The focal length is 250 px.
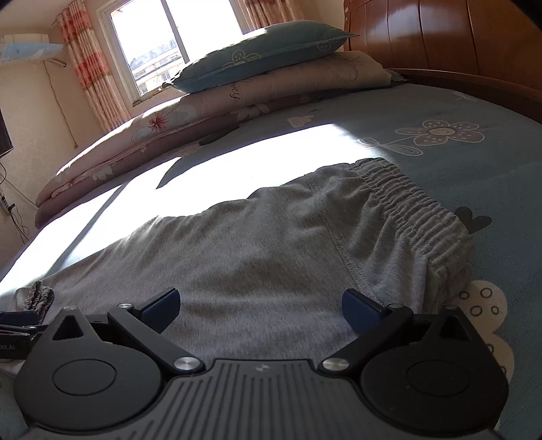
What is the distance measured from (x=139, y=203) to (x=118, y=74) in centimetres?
255.4

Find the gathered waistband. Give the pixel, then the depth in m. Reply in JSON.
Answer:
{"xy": [416, 210], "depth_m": 0.148}

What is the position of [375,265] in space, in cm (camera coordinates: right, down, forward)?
(7.2, 2.1, 14.8)

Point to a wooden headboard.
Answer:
[440,37]

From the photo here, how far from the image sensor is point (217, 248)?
242 millimetres

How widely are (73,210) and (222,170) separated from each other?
800 millimetres

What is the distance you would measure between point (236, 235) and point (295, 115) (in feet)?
1.879

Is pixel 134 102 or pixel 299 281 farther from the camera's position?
pixel 134 102

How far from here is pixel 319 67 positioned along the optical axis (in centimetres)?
75.9

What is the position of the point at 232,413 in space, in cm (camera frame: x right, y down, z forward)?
(-0.6, 3.6, 4.0)

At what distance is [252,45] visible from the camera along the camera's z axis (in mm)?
730

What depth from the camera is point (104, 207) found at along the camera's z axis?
0.606 m

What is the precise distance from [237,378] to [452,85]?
87.9 centimetres

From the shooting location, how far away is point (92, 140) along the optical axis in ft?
7.131

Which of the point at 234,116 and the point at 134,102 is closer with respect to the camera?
the point at 234,116

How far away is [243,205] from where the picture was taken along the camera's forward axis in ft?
0.921

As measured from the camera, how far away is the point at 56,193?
1.031m

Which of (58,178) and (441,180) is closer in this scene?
(441,180)

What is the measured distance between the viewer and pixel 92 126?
214.6 cm
